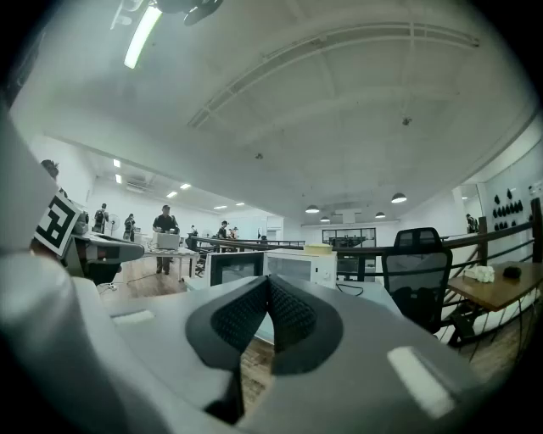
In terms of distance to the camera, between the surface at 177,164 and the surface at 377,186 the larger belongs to the surface at 377,186.
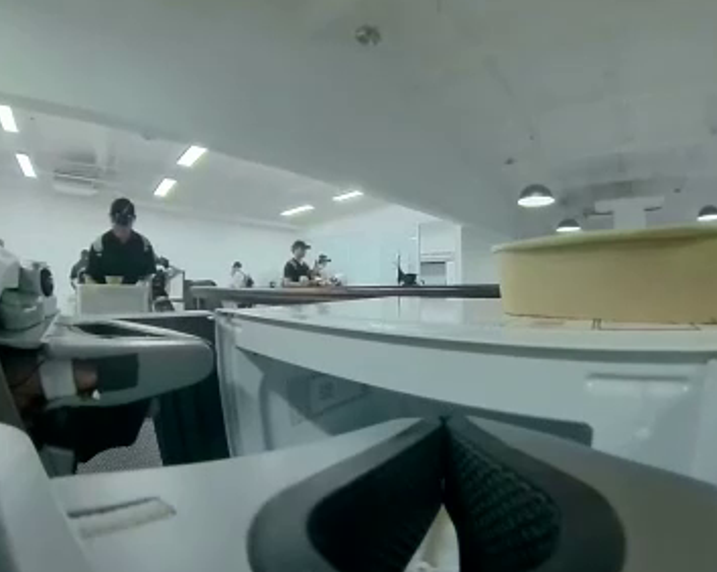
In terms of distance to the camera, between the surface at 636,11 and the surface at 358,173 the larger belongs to the surface at 358,173.
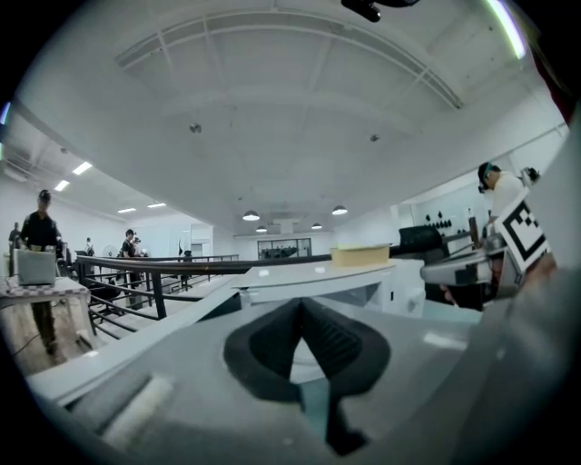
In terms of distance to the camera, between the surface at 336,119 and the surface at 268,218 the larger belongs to the surface at 268,218.
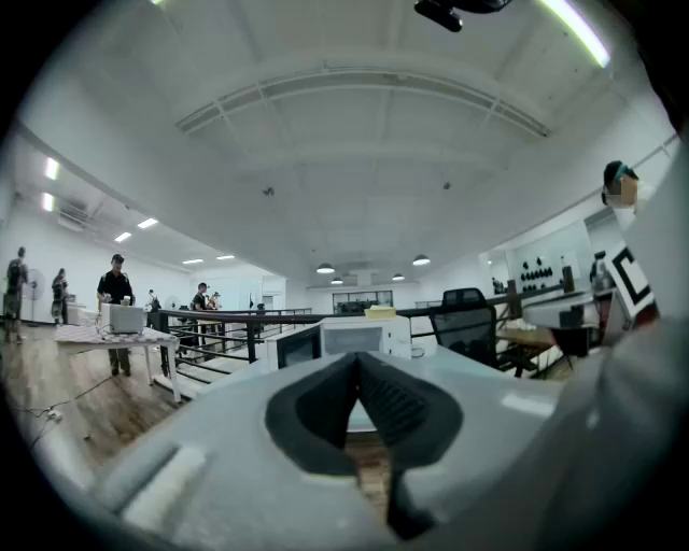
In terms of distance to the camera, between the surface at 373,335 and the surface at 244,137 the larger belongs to the surface at 244,137.
